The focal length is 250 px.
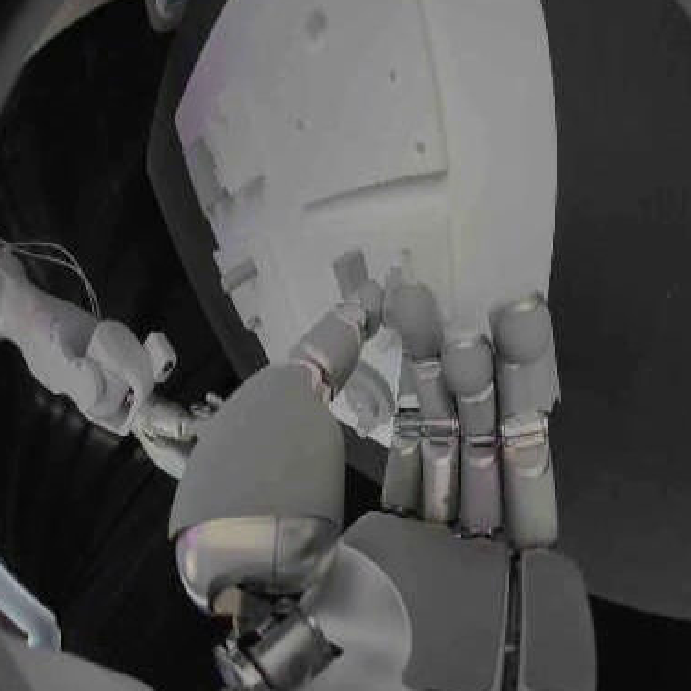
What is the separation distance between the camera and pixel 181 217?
1.393ft

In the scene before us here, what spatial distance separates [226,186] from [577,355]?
11.64 inches

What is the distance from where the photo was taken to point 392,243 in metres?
0.14

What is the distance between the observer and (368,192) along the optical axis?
14.2 centimetres

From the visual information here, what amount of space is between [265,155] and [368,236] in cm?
11.3

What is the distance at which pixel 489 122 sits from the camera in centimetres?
8.2

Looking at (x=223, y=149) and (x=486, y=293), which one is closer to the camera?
(x=486, y=293)

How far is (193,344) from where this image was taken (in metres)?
1.23

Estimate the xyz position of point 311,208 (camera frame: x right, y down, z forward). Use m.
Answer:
(-0.027, -0.083, 0.178)

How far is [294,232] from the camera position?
203 millimetres

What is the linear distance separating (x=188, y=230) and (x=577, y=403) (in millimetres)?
586

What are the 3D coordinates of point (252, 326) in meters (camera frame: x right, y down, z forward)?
(-0.124, -0.022, 0.323)

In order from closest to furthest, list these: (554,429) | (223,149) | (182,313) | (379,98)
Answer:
1. (379,98)
2. (554,429)
3. (223,149)
4. (182,313)

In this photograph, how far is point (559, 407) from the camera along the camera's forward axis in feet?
0.40

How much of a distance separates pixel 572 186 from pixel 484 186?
0.04 meters

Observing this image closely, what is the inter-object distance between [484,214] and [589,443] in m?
0.14

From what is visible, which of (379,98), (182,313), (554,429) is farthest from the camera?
(182,313)

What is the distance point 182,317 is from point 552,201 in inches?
55.44

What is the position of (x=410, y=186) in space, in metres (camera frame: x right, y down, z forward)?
(0.034, -0.070, 0.123)

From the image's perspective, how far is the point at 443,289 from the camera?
13.0 centimetres

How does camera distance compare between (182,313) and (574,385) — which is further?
(182,313)

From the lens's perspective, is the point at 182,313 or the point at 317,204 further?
the point at 182,313

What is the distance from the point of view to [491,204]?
99mm
